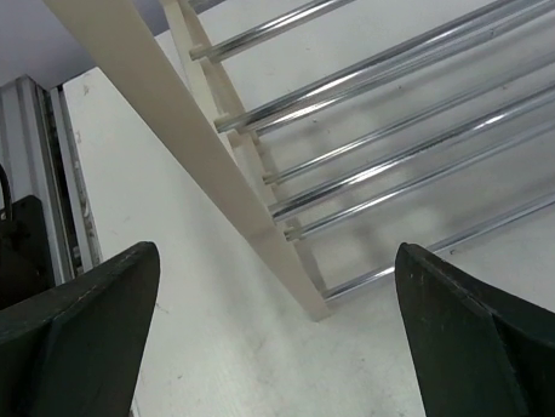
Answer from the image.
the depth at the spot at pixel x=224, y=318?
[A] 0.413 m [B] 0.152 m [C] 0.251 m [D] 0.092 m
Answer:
[A] 0.413 m
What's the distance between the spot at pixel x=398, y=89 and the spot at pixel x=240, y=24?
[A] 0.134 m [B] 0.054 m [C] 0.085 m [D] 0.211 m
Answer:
[D] 0.211 m
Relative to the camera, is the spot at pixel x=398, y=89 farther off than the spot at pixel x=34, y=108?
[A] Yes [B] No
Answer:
[B] No
